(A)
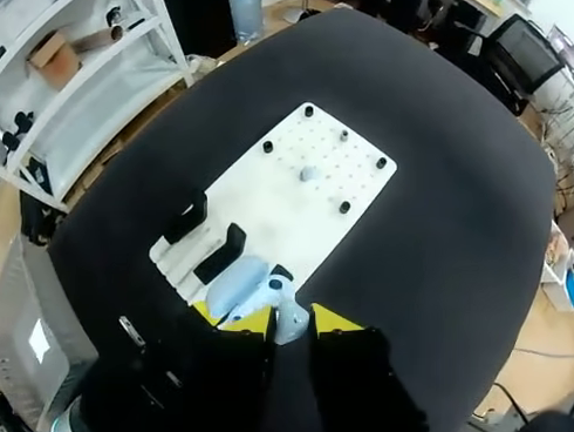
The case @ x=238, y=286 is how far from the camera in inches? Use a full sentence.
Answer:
The case @ x=238, y=286 has a depth from the camera of 5 in.
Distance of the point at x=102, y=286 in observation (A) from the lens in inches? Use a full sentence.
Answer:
From where the picture was taken, the point at x=102, y=286 in observation (A) is about 10 in away.
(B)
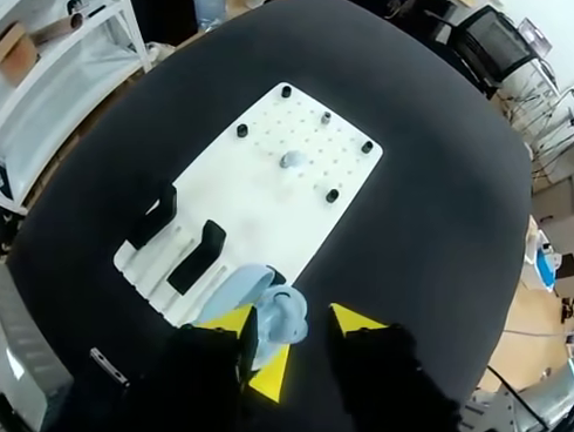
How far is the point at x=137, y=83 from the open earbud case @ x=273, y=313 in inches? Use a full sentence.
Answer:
The point at x=137, y=83 and the open earbud case @ x=273, y=313 are 14 in apart.
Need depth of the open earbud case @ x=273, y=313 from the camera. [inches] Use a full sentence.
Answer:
Along the camera's viewing axis, the open earbud case @ x=273, y=313 is 5 in out.
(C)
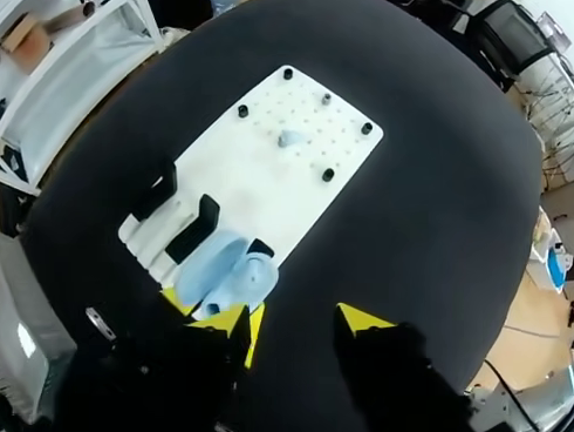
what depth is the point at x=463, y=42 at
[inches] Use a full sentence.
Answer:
Seen from the camera, the point at x=463, y=42 lies at a depth of 33 in.
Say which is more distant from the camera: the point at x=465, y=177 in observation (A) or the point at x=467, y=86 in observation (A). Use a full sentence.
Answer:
Of the pair the point at x=465, y=177 in observation (A) and the point at x=467, y=86 in observation (A), the one farther out is the point at x=467, y=86 in observation (A).
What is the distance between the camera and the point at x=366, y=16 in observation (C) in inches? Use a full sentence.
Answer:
The distance between the lens and the point at x=366, y=16 in observation (C) is 13 in.
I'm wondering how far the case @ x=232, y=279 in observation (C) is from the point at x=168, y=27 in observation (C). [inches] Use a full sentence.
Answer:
The straight-line distance between the point at x=168, y=27 in observation (C) and the case @ x=232, y=279 in observation (C) is 63 in.
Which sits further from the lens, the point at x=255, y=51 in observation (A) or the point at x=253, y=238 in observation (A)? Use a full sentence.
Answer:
Of the point at x=253, y=238 in observation (A) and the point at x=255, y=51 in observation (A), the more remote from the camera is the point at x=255, y=51 in observation (A).
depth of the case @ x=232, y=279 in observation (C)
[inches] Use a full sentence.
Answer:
The case @ x=232, y=279 in observation (C) is at a depth of 5 in.
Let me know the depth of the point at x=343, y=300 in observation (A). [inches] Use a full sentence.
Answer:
The point at x=343, y=300 in observation (A) lies at roughly 10 in from the camera.
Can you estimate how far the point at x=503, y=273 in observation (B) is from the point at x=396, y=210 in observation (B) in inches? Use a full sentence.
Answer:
A straight line from the point at x=396, y=210 in observation (B) to the point at x=503, y=273 in observation (B) would be 9 in long.
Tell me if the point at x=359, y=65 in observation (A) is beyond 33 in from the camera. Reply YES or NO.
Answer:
NO
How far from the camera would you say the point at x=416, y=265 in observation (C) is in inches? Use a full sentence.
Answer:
The depth at the point at x=416, y=265 in observation (C) is 10 in.
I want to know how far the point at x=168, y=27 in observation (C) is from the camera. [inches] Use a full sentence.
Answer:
The point at x=168, y=27 in observation (C) sits 40 in from the camera.
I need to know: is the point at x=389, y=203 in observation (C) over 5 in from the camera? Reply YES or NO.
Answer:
YES
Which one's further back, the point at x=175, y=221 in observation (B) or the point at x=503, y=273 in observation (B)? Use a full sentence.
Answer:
Of the point at x=175, y=221 in observation (B) and the point at x=503, y=273 in observation (B), the one sitting further away is the point at x=503, y=273 in observation (B).
